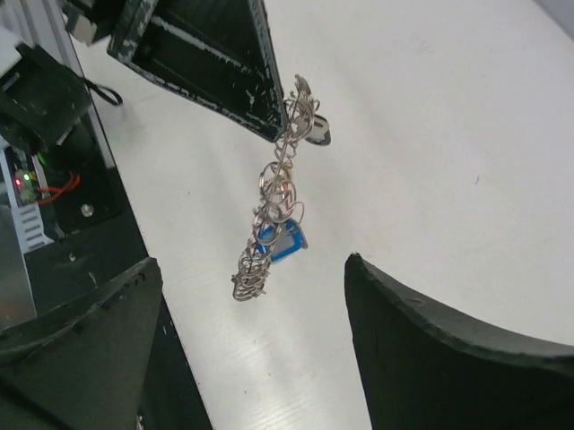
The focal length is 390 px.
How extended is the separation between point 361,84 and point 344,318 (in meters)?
0.323

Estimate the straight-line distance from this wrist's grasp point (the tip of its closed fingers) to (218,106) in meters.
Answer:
0.080

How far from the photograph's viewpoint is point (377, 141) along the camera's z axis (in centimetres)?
51.2

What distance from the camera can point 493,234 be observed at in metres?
0.478

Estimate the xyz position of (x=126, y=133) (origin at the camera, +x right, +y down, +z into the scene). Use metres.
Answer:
(-0.203, -0.103, 0.477)

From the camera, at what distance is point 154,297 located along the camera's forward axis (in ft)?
0.435

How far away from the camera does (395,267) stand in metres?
0.448

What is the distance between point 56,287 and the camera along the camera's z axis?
39.3cm

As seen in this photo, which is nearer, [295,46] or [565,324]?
[565,324]

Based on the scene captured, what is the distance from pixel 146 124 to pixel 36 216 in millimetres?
172

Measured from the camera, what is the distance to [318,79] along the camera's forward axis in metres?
0.544

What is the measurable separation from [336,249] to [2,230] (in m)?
0.381

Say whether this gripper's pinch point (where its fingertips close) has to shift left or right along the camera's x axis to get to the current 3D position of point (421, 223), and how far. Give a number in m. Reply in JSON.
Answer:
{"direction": "right", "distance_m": 0.172}

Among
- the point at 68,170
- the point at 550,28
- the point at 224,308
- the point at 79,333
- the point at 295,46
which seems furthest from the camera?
the point at 550,28

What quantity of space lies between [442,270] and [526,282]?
0.096 metres

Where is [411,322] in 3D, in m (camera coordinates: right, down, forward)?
(0.027, 0.024, 0.087)

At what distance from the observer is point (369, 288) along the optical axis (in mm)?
116

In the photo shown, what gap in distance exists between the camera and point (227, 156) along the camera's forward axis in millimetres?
480

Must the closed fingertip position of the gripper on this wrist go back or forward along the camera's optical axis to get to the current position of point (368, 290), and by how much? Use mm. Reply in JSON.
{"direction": "back", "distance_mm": 30}

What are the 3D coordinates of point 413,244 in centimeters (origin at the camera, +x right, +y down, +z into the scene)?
(14.5, 3.4, 46.1)

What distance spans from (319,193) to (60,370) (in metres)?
0.418

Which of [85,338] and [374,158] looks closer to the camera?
[85,338]

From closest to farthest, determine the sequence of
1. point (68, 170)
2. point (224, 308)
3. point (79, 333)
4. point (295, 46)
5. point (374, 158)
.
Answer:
1. point (79, 333)
2. point (224, 308)
3. point (68, 170)
4. point (374, 158)
5. point (295, 46)

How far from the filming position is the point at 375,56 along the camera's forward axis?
0.572 m

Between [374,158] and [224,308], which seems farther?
[374,158]

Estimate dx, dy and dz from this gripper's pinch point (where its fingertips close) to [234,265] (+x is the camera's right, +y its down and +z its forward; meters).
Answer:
(-0.046, 0.037, 0.279)

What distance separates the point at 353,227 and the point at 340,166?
3.29 inches
